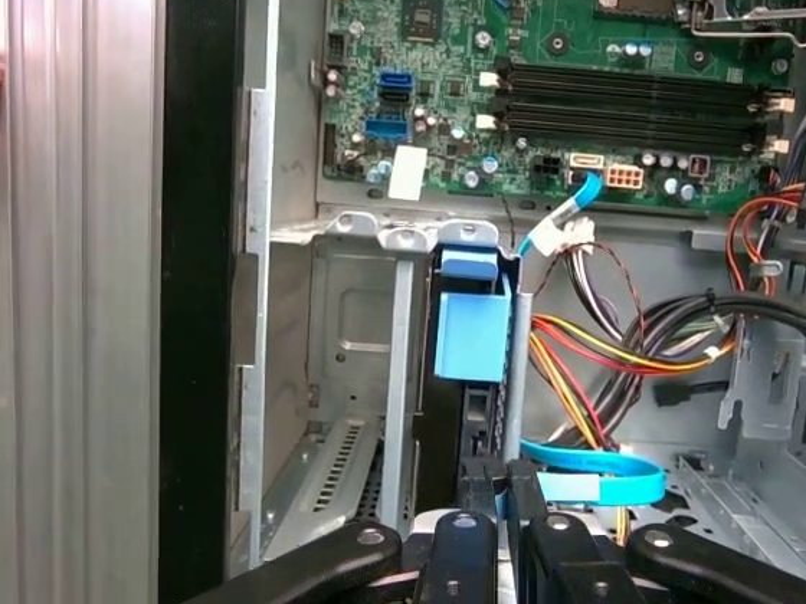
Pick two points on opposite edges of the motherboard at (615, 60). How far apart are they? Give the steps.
Physical size ≈ 24.3 cm
Endpoints: (325, 50), (788, 66)
Size in pixels = √((788 − 325)² + (66 − 50)²) = 463 px
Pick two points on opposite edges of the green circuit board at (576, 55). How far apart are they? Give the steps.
Physical size ≈ 23.6 cm
Endpoints: (333, 43), (783, 67)
Size in pixels = √((783 − 333)² + (67 − 43)²) = 451 px
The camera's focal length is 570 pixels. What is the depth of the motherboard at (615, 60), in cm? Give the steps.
Depth = focal length × physical size ÷ size in pixels = 570 × 24.3 ÷ 463 = 29.9 cm
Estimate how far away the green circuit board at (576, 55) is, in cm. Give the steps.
Depth = focal length × physical size ÷ size in pixels = 570 × 23.6 ÷ 451 = 29.8 cm
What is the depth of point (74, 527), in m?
0.347
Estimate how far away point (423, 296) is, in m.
0.177
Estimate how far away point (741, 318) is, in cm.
27.2
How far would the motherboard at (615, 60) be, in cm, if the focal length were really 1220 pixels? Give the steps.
Depth = focal length × physical size ÷ size in pixels = 1220 × 24.3 ÷ 463 = 64.0 cm
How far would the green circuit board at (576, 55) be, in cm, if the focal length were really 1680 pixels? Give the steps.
Depth = focal length × physical size ÷ size in pixels = 1680 × 23.6 ÷ 451 = 87.9 cm
